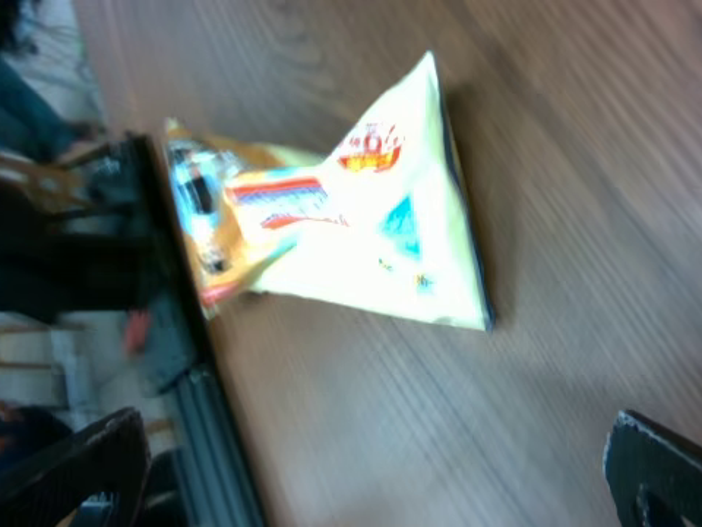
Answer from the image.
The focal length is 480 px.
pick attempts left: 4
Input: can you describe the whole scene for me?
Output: a shiny, colorful packet lies on a brown wood-grain surface, and the shot is a bit blurry. dark gripper fingers poke in at the bottom corners, and off the left edge there's a cluttered, out-of-focus room.
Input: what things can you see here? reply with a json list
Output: ["colorful packet", "wooden tabletop", "gripper fingers", "blurry background clutter"]
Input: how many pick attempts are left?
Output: there are 4 pick attempts left.
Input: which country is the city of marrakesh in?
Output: morocco
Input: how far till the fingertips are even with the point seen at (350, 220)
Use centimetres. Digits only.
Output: 18.3
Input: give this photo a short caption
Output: crumpled wrapper on a wooden surface
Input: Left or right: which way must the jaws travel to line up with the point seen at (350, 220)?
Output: left
